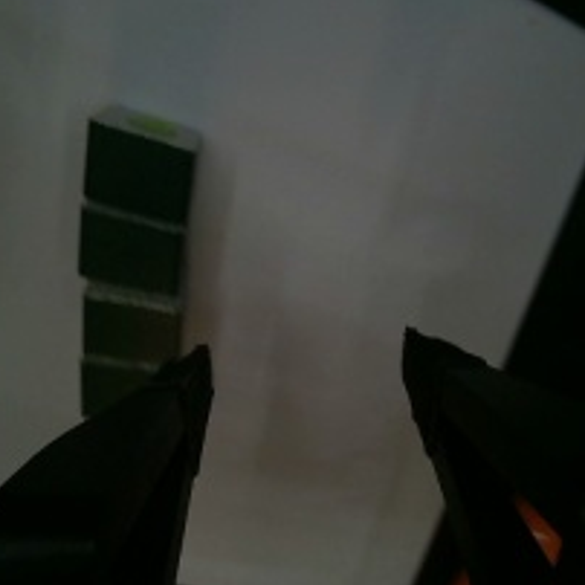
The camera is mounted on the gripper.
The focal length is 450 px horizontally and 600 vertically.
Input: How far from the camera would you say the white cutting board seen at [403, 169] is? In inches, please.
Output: 9.0 in.
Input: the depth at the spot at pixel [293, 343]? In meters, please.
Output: 0.247 m.
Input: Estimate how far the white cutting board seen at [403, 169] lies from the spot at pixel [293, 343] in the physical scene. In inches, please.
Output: 3.5 in.
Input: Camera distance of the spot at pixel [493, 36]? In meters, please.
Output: 0.216 m.
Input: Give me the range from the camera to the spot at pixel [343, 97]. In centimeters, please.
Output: 21.5 cm.
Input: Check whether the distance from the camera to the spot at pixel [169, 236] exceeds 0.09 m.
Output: Yes.
